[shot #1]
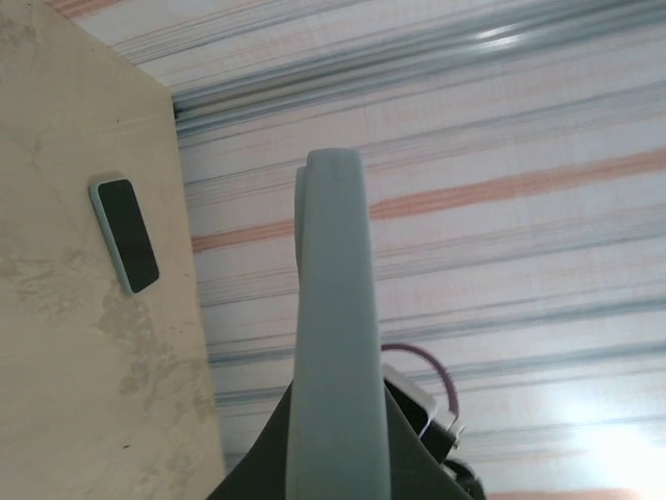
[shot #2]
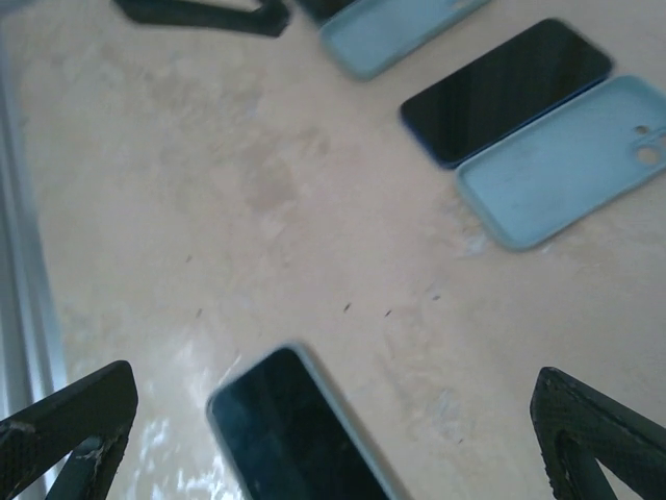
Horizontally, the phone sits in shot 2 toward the right.
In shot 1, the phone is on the left.
